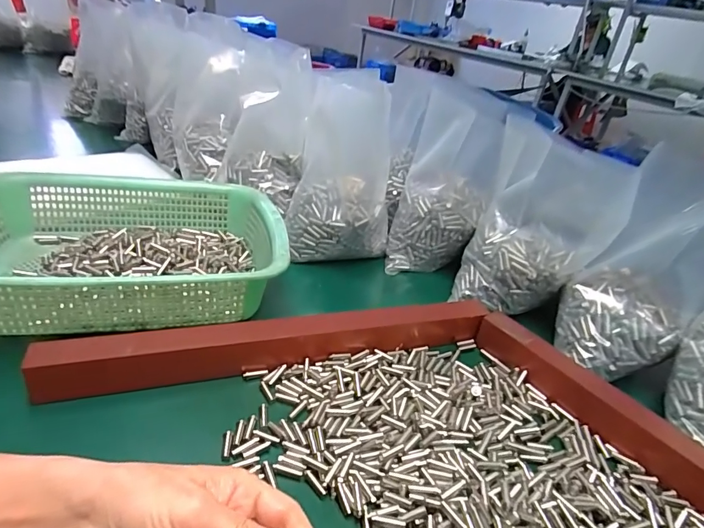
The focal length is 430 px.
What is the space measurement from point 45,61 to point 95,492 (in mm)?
1568

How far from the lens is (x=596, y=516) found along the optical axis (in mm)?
296

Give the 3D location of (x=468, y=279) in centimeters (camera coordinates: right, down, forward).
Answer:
(13.5, 1.8, 49.5)

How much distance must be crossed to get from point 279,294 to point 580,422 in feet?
1.15

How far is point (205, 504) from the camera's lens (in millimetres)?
210

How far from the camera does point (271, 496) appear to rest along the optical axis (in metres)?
0.24

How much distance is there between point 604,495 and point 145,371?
35.3 cm

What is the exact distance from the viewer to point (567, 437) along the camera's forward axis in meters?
0.35

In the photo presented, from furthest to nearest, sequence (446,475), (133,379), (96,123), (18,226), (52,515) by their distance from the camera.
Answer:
(96,123), (18,226), (133,379), (446,475), (52,515)

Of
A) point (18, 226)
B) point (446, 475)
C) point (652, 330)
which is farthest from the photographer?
point (18, 226)

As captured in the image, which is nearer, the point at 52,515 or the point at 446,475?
the point at 52,515

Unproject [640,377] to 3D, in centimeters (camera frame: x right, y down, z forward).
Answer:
(29.2, 11.6, 43.3)

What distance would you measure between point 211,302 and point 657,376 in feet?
1.44

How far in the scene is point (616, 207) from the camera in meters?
0.40

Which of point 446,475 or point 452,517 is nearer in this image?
point 452,517

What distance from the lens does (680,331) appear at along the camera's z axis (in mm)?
382

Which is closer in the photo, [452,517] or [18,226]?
[452,517]

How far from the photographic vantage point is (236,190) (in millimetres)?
532

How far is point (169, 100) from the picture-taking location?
747 mm

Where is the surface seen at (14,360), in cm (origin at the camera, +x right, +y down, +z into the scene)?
(-27.1, 7.7, 34.3)

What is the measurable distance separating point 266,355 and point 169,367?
7.9 centimetres

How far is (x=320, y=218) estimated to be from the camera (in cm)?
51.2

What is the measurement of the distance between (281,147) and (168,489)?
1.447 feet
